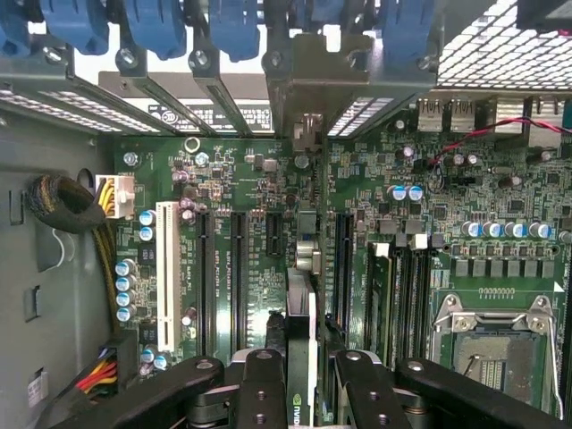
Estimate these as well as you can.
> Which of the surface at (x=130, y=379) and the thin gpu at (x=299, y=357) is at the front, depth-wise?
The thin gpu at (x=299, y=357).
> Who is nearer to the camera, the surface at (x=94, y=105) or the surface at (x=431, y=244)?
The surface at (x=94, y=105).
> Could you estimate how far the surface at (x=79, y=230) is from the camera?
15.5 cm.
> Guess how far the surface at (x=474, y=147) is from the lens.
20.4 cm.
